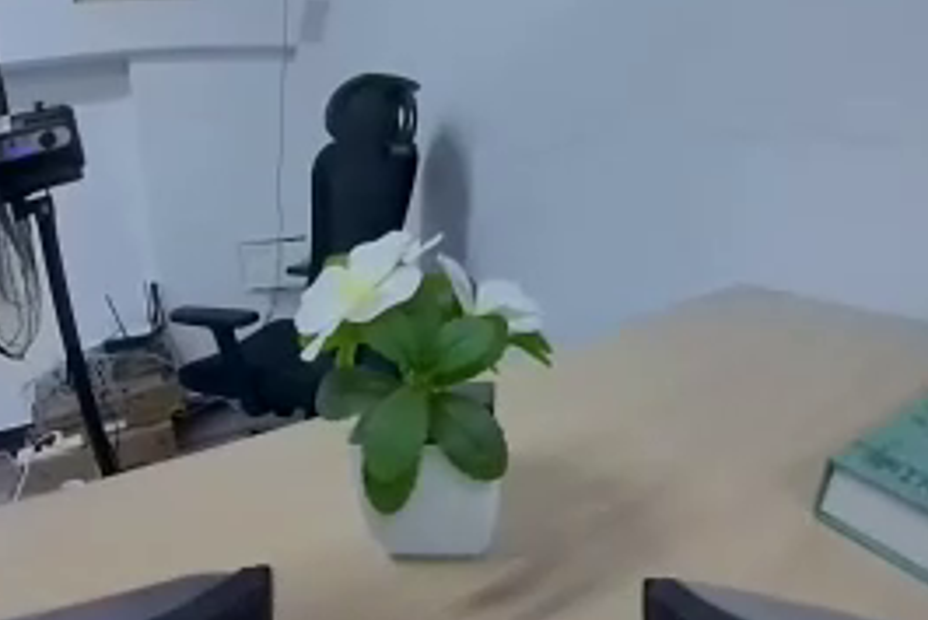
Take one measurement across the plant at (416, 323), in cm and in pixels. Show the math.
Actual size ≈ 10.4 cm
Edge pixels: (388, 234), (465, 474)
Size in the image = sqrt((465 - 388)^2 + (474 - 234)^2) = 252 px
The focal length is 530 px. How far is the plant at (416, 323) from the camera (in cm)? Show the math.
Distance from the camera = focal length * actual size / size in the image = 530 * 10.4 / 252 = 21.9 cm
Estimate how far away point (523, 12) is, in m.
0.990
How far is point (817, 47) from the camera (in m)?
0.562
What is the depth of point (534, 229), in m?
1.112
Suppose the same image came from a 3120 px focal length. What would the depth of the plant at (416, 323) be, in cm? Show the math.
Distance from the camera = focal length * actual size / size in the image = 3120 * 10.4 / 252 = 128.8 cm
